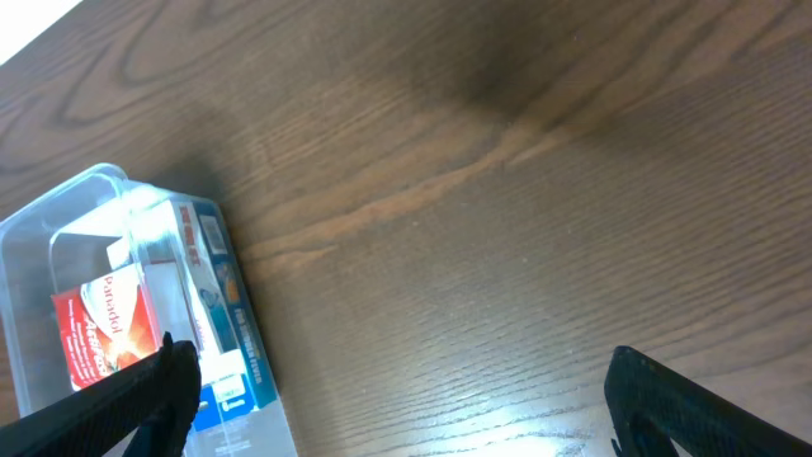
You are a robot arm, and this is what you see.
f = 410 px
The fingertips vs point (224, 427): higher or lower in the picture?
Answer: In the picture, the fingertips appear higher than point (224, 427).
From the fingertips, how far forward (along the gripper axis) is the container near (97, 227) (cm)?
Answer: Looks like 21.9 centimetres.
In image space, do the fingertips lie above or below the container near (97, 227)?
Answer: In the shot, the fingertips are below the container near (97, 227).
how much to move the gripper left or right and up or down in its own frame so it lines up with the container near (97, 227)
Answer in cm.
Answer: It's 24.3 centimetres left and 6.3 centimetres down.
